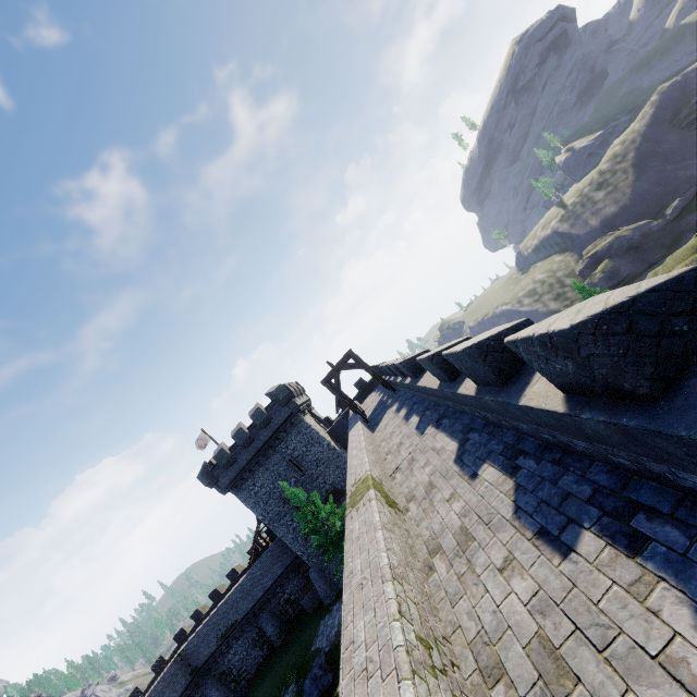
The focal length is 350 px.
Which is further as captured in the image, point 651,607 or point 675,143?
point 675,143

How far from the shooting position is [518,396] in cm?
530

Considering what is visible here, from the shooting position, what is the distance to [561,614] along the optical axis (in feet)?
11.6

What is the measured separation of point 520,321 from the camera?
6113 millimetres

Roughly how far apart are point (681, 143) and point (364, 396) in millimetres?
94027

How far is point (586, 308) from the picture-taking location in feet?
11.7

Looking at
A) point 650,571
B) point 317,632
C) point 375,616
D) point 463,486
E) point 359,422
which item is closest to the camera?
point 650,571

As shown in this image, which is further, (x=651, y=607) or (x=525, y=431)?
(x=525, y=431)

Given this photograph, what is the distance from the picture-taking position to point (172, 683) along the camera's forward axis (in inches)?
1340

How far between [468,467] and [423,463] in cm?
255

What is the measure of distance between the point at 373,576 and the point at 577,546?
2713 mm

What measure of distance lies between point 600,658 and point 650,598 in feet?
2.20

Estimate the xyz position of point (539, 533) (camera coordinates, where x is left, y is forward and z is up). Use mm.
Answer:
(-2498, 4555, -2413)

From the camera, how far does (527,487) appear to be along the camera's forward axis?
17.7 feet

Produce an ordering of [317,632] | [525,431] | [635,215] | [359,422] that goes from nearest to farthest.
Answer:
[525,431] < [359,422] < [317,632] < [635,215]

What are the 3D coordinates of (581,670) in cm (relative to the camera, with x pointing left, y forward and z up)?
(-202, 302, -279)

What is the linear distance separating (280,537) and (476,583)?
33.0 meters

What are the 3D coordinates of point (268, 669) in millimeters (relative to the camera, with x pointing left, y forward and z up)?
(7501, 32656, -30054)

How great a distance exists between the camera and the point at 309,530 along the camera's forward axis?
80.8ft

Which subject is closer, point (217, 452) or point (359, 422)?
point (359, 422)

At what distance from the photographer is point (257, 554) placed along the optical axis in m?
39.8

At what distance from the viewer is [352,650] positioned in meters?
4.13

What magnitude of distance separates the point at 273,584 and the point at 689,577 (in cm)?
4127
